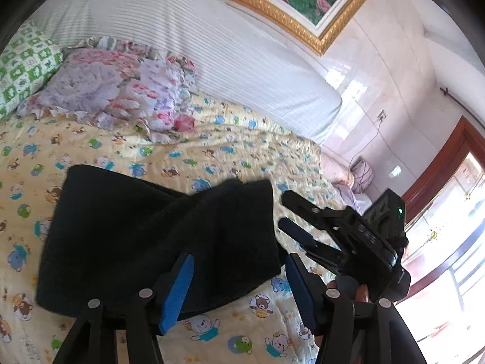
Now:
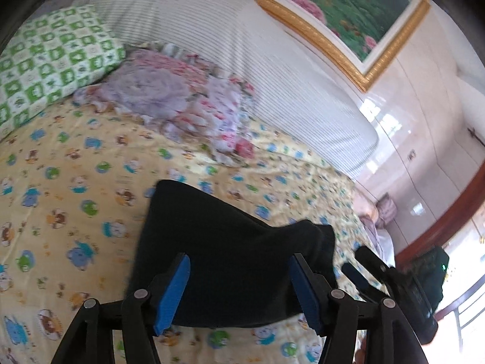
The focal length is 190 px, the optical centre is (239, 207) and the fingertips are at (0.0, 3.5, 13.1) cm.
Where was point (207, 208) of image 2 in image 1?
[117, 187]
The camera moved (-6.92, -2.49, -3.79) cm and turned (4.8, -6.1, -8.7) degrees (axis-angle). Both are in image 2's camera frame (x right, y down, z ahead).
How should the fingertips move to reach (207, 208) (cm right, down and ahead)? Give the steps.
In image 1: (117, 187)
Lens distortion: too large to triangulate
Depth by eye ≈ 20.2 cm
Right of the camera = (x - centre x) · depth / focal length = (207 - 239) · 20.2 / 190 = -3.4 cm
Down from the camera = (y - centre y) · depth / focal length = (208 - 207) · 20.2 / 190 = 0.1 cm
Offset = (right, down, depth) - fingertips = (-3.4, 0.1, 20.2) - (0.0, 3.5, 13.1) = (-3.4, -3.4, 7.1) cm
Between the fingers? no
